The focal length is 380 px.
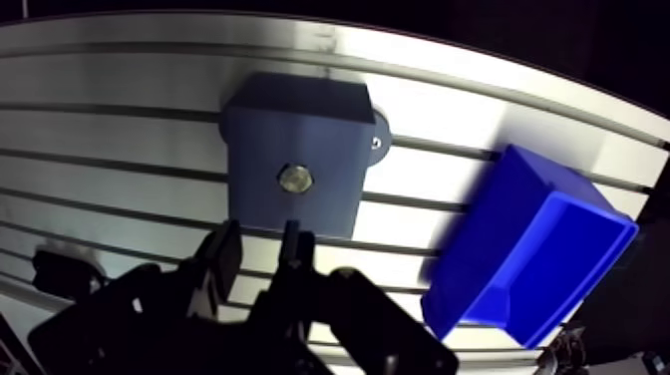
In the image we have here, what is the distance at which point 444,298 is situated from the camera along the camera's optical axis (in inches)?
11.54

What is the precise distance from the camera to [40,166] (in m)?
0.28

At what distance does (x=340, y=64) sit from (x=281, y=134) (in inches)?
3.22

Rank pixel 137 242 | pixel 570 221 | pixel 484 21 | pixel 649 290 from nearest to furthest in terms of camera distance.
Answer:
pixel 570 221, pixel 137 242, pixel 484 21, pixel 649 290

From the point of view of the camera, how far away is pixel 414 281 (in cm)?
34.4

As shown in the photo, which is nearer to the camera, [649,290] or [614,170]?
[614,170]

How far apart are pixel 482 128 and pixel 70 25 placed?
31.4cm

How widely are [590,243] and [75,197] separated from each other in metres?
0.45

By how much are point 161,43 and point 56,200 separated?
203 millimetres

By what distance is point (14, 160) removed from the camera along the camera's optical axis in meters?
0.28

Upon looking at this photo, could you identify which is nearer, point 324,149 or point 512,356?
point 324,149

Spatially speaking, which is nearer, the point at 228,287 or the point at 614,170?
the point at 228,287

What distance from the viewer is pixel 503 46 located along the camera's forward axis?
1065mm

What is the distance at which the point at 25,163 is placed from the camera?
28.0 cm

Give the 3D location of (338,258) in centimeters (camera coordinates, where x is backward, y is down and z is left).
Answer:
(-33.0, 5.3, -0.6)

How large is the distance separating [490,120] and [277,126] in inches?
6.15

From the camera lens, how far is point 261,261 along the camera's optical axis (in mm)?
335

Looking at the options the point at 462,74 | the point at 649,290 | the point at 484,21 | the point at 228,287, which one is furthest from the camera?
the point at 649,290

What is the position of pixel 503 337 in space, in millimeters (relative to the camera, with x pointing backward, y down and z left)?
(-399, 166, -205)

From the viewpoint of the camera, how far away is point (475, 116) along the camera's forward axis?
0.25 metres

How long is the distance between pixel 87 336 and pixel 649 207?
219.4cm

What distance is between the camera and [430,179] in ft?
0.93

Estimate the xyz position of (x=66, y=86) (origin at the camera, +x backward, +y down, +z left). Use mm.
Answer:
(-240, -88, 209)
